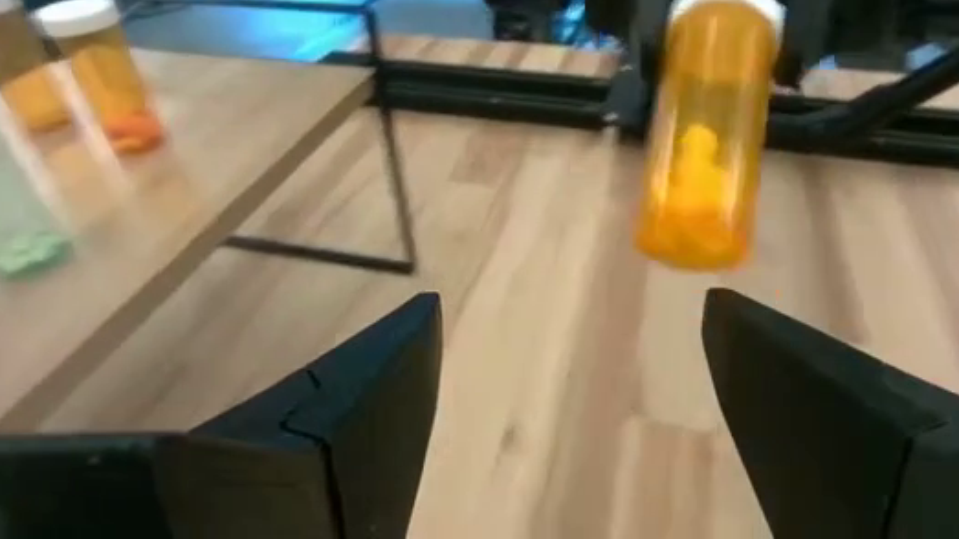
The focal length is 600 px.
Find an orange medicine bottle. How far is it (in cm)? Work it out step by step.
Pixel: (708, 118)
Edge pixels: (654, 115), (762, 131)
Span in the image = sqrt((762 - 654)^2 + (131 - 115)^2) = 109 px
Actual span ≈ 2.3 cm
Depth = focal length * actual span / span in the image = 600 * 2.3 / 109 = 12.7 cm
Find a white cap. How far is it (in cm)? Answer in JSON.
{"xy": [74, 17], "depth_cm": 22.4}
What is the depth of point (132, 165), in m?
0.252
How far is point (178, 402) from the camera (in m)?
0.330
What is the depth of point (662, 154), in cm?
12.5
